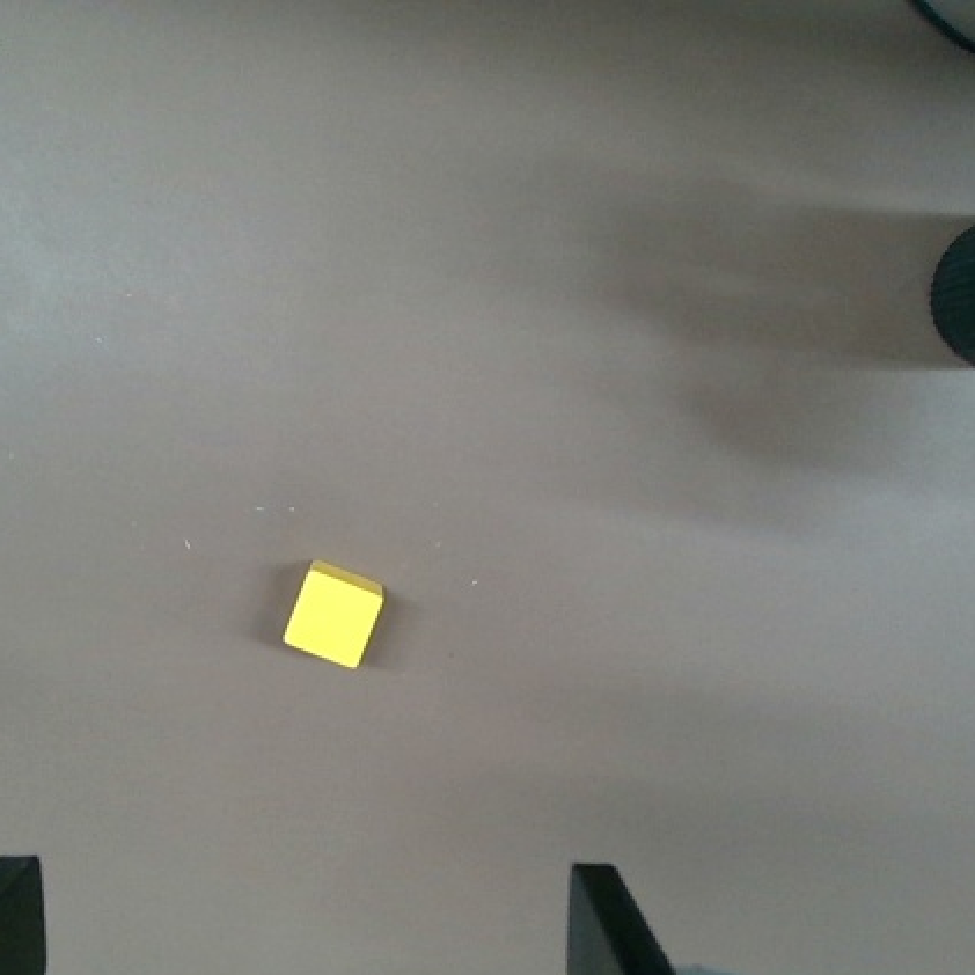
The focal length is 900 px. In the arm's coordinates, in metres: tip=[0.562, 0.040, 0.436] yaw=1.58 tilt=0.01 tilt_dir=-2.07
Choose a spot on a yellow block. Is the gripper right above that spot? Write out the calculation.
Yellow block: at (339, 603)
Where the gripper would land: (355, 584)
Gap right in the image: about -0.009 m
Gap up in the image: about -0.011 m
Image right, in the arm's axes = (cos(yaw), sin(yaw)) = (cos(1.58), sin(1.58)) = (-0.009, 1.000)
Image up, in the arm's axes = (-sin(yaw), cos(yaw)) = (-1.000, -0.009)
Move = gap right * image right + gap up * image up = -0.009 * (-0.009, 1.000) + (-0.011) * (-1.000, -0.009) = (0.011, -0.009) m
Target = tip + move = (0.562, 0.040) + (0.011, -0.009) = (0.573, 0.031) m
Distance to move = sqrt(0.011^2 + (-0.009)^2) = 0.014 m
Lined up (within 0.02 m)? 0.014 < 0.02, so yes
